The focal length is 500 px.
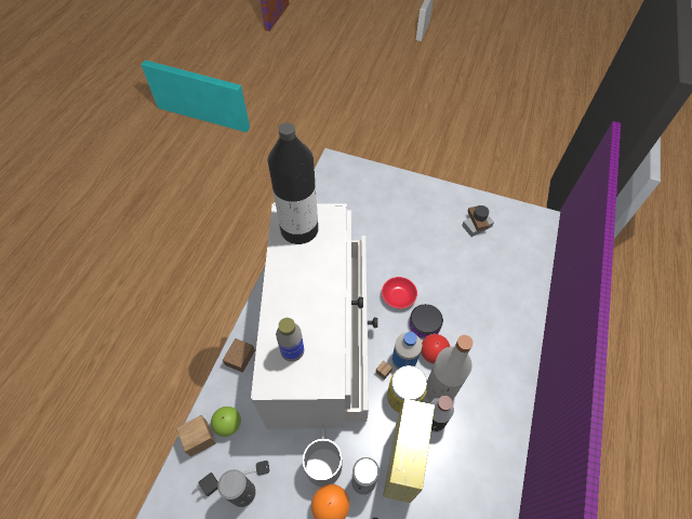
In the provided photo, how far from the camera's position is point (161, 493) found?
1.093m

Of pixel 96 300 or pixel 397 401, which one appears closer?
pixel 397 401

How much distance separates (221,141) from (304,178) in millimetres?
1714

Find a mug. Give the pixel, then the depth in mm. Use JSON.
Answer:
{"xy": [322, 461], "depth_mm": 1119}

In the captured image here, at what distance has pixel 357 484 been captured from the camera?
998mm

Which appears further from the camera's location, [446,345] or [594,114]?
[594,114]

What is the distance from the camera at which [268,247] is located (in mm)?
1157

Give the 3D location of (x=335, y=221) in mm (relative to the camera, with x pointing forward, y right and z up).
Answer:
(1197, -24, 91)

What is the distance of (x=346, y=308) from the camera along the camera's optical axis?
1085mm

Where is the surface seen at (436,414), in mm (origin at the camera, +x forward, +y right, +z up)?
(1062, 193, -331)

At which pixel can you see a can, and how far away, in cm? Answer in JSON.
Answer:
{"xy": [236, 488], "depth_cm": 97.3}

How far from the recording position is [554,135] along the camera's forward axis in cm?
260.6

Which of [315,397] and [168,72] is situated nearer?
[315,397]

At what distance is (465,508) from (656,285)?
1.587m

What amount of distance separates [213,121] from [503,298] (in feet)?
6.082

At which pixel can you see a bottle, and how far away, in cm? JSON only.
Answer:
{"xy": [441, 412], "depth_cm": 105.1}

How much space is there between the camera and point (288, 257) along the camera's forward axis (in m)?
1.142

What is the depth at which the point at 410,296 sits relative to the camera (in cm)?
133.4

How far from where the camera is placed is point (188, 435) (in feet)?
3.611

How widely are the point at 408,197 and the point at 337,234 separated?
424 mm
